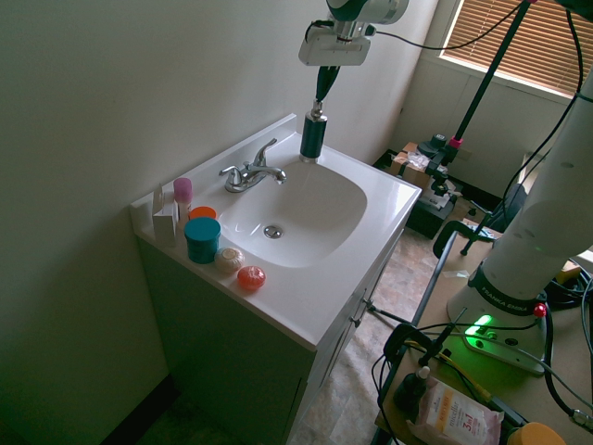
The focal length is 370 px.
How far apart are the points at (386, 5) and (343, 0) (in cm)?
9.7
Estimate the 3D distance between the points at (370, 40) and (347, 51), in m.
0.065
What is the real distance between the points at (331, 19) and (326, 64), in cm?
9.9
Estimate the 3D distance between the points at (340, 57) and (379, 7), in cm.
19.5
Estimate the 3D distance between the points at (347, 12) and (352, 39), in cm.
19.6
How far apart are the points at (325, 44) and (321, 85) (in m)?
0.116
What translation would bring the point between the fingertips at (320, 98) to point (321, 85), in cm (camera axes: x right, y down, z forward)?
0.0, -2.2, -3.5
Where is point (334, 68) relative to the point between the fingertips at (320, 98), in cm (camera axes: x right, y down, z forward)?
3.4, -5.7, -5.9
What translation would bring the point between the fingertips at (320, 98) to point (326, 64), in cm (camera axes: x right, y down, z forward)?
1.0, -5.2, -9.2
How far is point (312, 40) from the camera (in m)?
0.822
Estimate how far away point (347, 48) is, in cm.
90.0
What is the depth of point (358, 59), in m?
0.943
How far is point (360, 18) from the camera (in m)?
0.722
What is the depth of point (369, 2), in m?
0.681
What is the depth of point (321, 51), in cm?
85.6
